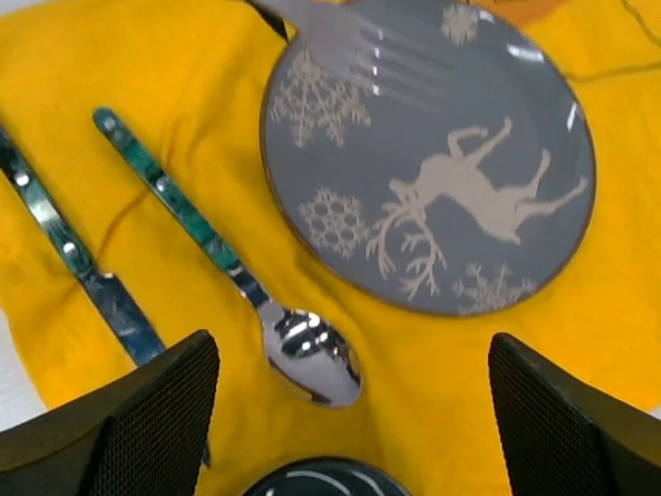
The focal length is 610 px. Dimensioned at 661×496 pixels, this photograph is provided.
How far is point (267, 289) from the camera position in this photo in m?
0.334

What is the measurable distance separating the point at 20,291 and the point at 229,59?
0.173m

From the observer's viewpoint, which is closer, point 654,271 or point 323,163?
point 323,163

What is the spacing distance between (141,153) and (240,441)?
0.540 feet

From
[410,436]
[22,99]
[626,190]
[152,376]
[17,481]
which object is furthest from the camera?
[626,190]

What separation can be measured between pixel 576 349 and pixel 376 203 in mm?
151

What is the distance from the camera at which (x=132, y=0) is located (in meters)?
0.368

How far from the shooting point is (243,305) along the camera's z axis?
33.0cm

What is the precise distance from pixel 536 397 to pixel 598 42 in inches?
15.82

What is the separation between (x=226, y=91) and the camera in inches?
14.16

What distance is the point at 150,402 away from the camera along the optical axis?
10.5 cm

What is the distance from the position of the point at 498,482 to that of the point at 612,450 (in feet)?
0.904

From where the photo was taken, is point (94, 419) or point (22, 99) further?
point (22, 99)

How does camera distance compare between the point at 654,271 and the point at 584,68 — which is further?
the point at 584,68

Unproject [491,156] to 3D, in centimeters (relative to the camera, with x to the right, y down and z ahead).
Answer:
(10.3, -5.8, 38.5)

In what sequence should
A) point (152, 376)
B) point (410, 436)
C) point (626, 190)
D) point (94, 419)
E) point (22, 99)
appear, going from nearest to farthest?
point (94, 419), point (152, 376), point (410, 436), point (22, 99), point (626, 190)

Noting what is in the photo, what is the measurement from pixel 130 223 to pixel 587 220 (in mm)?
270

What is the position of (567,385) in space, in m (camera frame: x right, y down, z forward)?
(0.043, 0.025, 0.106)

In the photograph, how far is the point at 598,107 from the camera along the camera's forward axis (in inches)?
16.34

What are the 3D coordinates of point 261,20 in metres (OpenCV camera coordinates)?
(-0.041, -0.138, 0.376)

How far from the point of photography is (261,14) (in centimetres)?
37.6

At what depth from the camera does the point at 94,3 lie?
0.362 meters

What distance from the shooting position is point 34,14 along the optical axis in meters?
0.353
